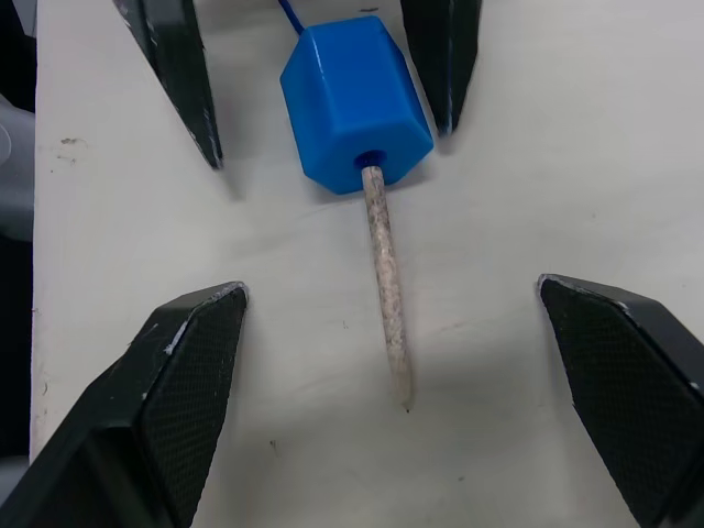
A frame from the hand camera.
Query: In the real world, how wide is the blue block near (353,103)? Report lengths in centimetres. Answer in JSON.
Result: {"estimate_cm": 3.0}
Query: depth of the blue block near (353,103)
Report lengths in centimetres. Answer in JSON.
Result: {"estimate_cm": 9.2}
